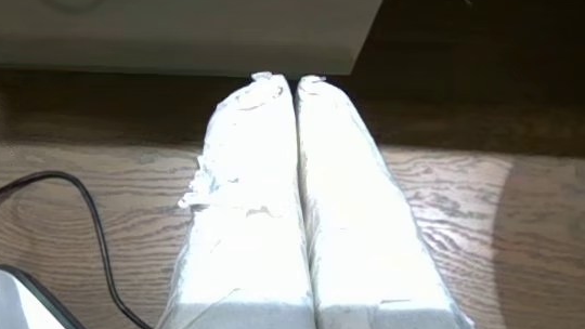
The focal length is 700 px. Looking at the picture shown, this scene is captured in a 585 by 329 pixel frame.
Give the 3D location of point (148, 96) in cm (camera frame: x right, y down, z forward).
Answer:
(-19.5, -9.1, 93.0)

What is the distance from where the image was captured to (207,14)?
2.330ft

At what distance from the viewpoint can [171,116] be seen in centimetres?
92.6

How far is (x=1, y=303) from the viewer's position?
2.007 ft

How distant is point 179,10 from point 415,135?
0.384 meters

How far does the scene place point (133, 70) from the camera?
0.871 meters

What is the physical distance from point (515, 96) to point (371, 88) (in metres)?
0.193

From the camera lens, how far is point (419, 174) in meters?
0.926

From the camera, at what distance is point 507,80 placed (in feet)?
3.165

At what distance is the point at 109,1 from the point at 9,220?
0.361 m

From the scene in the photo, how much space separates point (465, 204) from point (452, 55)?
205 millimetres

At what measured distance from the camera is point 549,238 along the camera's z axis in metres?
0.919

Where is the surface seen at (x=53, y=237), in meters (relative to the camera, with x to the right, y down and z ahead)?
(-0.308, 0.095, 0.877)

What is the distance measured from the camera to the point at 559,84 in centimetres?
96.8

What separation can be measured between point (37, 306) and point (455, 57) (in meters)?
0.633

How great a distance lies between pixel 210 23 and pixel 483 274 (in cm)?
46.7

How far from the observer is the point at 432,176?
927 mm

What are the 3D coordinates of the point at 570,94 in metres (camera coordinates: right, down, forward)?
(0.371, -0.094, 0.967)
